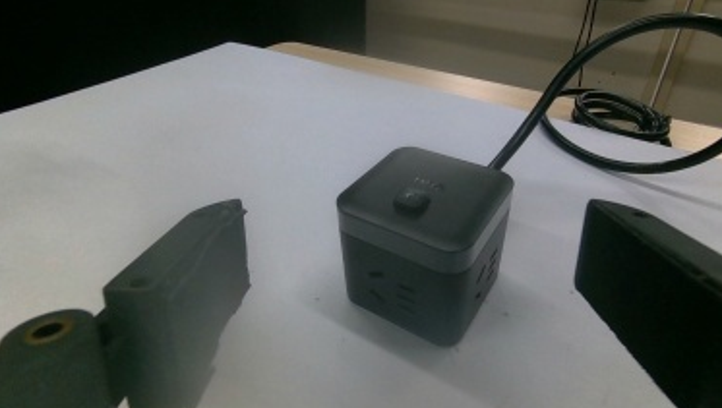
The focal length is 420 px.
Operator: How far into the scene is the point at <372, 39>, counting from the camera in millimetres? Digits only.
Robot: 1671
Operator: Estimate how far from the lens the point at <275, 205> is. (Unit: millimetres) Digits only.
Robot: 268
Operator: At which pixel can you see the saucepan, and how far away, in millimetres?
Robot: No saucepan in view.
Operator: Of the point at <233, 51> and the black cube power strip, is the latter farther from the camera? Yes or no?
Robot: No.
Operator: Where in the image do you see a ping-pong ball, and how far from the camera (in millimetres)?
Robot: Not in view.
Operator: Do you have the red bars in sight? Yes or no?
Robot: No.
